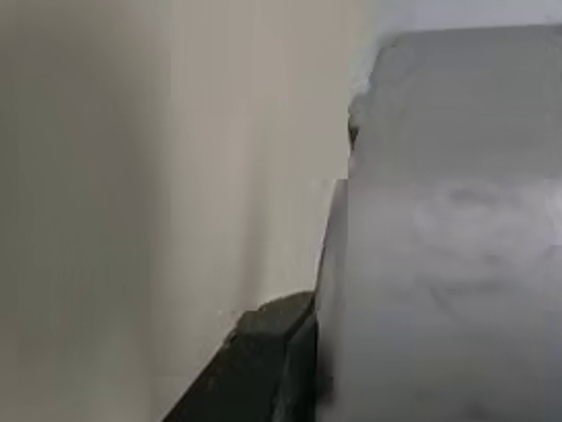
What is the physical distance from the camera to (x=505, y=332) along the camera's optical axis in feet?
0.231

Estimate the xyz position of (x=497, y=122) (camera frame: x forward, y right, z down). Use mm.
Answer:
(86, 23, -10)

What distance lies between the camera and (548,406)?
6.8cm

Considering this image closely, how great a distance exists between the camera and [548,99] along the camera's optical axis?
87 mm

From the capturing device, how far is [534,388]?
6.8 cm

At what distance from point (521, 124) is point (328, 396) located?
1.39 inches

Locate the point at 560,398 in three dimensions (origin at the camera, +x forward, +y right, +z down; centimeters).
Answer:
(6.7, 2.4, 1.6)

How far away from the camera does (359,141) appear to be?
3.46 inches

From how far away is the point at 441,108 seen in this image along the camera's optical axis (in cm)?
9.0

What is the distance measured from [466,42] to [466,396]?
51 millimetres

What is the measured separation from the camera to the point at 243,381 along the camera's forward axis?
75mm

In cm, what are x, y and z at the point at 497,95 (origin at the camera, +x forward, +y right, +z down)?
(9.0, 2.4, -1.3)

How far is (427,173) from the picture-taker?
0.266 ft

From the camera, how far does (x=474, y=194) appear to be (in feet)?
0.255

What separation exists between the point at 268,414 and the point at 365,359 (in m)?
0.010
